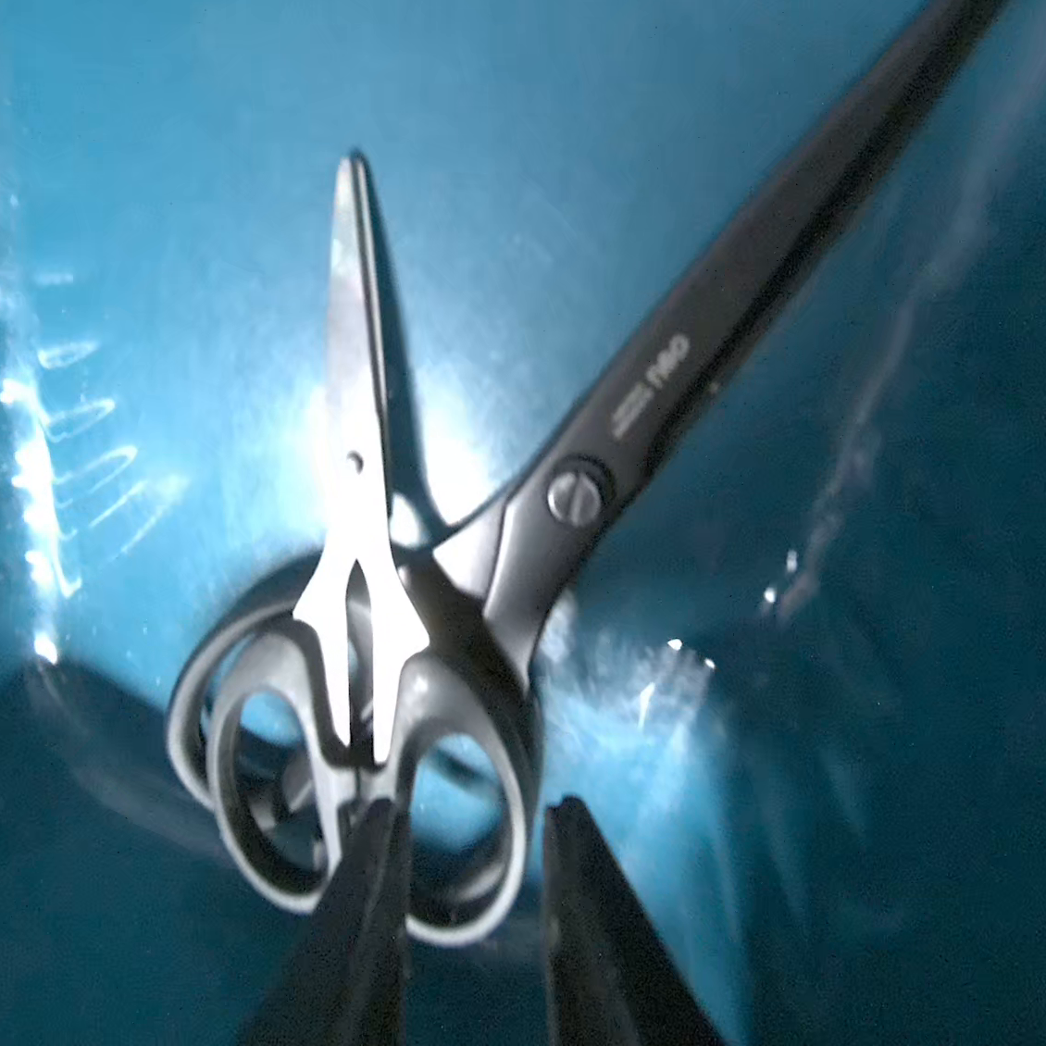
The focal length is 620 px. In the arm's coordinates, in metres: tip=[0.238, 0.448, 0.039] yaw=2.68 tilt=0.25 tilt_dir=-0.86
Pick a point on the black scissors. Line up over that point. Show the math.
Black scissors: pixel (443, 627)
Where the gripper would land: (466, 744)
Offset right in the image ≈ -0.004 m
Offset up in the image ≈ 0.025 m
Image right, in the arm's axes = (cos(yaw), sin(yaw)) = (cos(2.68), sin(2.68)) = (-0.895, 0.445)
Image up, in the arm's axes = (-sin(yaw), cos(yaw)) = (-0.445, -0.895)
Move = offset right × image right + offset up × image up = -0.004 × (-0.895, 0.445) + 0.025 × (-0.445, -0.895) = (-0.008, -0.024) m
Target = tip + move = (0.238, 0.448) + (-0.008, -0.024) = (0.230, 0.424) m
Length of the move = √((-0.008)² + (-0.024)²) = 0.025 m
Lined up already (within 0.02 m)? 0.025 ≥ 0.02, so no
